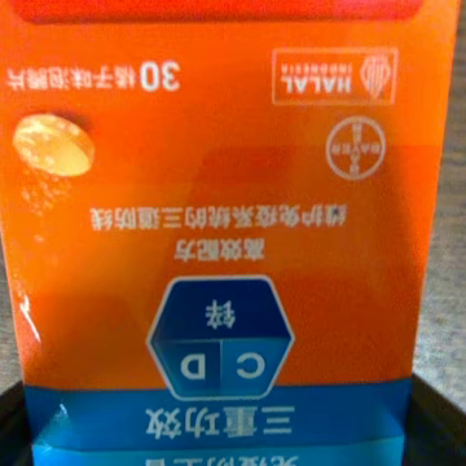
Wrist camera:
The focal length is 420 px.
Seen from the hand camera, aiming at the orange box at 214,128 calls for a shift up.
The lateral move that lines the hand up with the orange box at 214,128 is 0.2 cm right.
